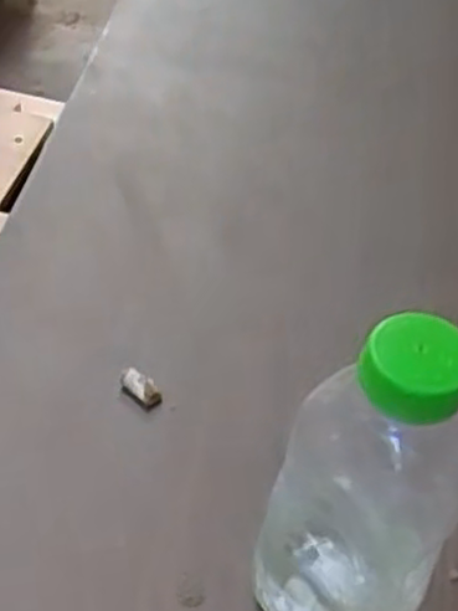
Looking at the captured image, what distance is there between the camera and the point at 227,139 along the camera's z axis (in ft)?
2.528

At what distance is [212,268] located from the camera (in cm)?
66.2

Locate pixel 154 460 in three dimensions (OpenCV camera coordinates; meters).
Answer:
(-0.047, 0.097, 0.558)

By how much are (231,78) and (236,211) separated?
19.4 centimetres

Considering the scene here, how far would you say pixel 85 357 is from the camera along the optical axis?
23.68 inches

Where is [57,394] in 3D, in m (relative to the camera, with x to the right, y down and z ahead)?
(-0.112, 0.058, 0.581)

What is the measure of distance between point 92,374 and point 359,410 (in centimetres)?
22.8

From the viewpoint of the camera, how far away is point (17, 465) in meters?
0.543

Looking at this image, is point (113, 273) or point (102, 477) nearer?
point (102, 477)

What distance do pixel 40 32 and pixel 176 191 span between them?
1.430m

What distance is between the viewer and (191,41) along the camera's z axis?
0.876 metres

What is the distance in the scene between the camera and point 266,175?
738 millimetres

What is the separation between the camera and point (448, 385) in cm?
33.3

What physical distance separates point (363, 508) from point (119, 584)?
0.156m

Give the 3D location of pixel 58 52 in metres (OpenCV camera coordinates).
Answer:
(-0.370, -0.541, 1.980)

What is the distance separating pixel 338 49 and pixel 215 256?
0.320 metres

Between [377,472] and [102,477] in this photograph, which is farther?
[102,477]

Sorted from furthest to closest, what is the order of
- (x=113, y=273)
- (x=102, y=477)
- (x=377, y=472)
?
1. (x=113, y=273)
2. (x=102, y=477)
3. (x=377, y=472)

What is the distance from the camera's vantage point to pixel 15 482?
1.755 ft

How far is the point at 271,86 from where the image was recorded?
0.842m

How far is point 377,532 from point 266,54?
566 mm

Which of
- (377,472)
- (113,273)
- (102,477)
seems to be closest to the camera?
(377,472)
